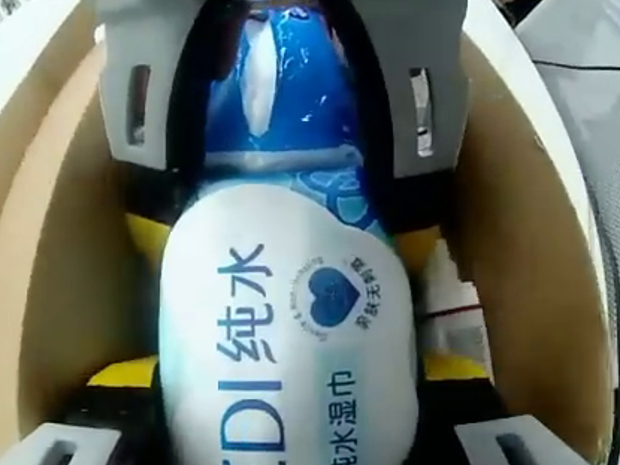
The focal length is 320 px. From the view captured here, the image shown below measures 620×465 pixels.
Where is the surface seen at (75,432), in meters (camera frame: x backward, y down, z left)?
(-0.046, 0.047, 0.052)

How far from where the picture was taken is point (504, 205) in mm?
110

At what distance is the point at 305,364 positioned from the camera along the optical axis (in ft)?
0.259

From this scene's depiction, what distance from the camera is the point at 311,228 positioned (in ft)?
0.304

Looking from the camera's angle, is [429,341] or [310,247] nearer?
[310,247]

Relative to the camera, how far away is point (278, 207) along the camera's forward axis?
9.4 cm

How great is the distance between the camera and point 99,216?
9.1 centimetres

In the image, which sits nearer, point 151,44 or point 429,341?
point 151,44

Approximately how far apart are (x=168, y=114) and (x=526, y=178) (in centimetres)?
12.1

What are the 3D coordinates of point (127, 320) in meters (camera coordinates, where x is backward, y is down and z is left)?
(-0.103, 0.034, 0.068)

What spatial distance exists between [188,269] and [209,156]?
0.047m

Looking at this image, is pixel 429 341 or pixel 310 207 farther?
pixel 429 341

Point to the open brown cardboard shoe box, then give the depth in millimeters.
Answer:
[35,262], 58 millimeters

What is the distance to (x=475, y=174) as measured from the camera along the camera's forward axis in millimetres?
128

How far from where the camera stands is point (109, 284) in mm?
94

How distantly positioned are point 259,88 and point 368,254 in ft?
0.272

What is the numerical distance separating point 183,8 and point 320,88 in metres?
0.075

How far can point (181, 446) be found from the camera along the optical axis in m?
0.068
